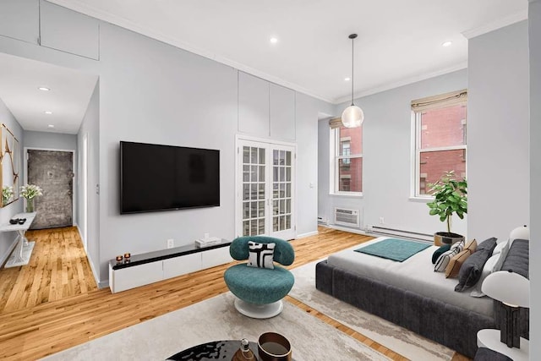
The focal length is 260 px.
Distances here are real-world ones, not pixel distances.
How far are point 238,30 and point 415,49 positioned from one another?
8.79 ft

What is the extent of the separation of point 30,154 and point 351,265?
7743 millimetres

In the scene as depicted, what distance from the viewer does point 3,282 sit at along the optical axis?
3.14 meters

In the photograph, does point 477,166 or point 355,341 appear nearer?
point 355,341

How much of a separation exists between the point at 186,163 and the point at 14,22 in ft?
7.21

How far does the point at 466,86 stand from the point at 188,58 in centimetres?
456

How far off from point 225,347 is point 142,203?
7.75ft

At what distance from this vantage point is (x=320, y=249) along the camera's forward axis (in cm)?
464

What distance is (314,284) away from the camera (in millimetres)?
3148

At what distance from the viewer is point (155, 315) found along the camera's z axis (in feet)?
8.00

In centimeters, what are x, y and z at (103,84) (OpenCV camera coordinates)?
(-198, -113, 302)

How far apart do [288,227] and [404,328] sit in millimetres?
3157

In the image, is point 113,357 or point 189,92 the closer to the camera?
point 113,357

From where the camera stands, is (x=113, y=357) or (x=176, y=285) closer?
(x=113, y=357)

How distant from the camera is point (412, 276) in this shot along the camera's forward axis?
229cm

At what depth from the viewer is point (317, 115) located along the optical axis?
19.4 feet

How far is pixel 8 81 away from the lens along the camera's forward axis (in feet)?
10.3

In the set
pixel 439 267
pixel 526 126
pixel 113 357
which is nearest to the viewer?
pixel 113 357

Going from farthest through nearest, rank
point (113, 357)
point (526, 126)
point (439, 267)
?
1. point (526, 126)
2. point (439, 267)
3. point (113, 357)

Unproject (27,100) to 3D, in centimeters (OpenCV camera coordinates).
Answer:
(-367, -121, 386)

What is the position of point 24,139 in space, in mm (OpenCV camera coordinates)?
(-5871, -987, 6082)

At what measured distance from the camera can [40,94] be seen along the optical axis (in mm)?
3607

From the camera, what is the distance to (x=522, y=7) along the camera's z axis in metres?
2.95
